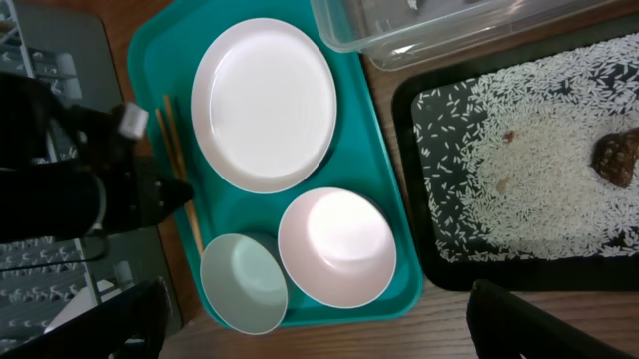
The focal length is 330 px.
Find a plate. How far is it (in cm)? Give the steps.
Pixel: (263, 94)
Edges: (263, 18), (263, 192)
Apparent span = 192 − 18 = 174 px
Actual span ≈ 18.6 cm
Depth = focal length × actual span ÷ apparent span = 330 × 18.6 ÷ 174 = 35.3 cm
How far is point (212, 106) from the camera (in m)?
0.388
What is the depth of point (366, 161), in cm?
32.9
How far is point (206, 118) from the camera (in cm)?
39.0
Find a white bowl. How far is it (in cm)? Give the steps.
Pixel: (335, 240)
Edges: (336, 188), (336, 307)
Apparent span = 307 − 188 = 119 px
Actual span ≈ 12.5 cm
Depth = focal length × actual span ÷ apparent span = 330 × 12.5 ÷ 119 = 34.7 cm
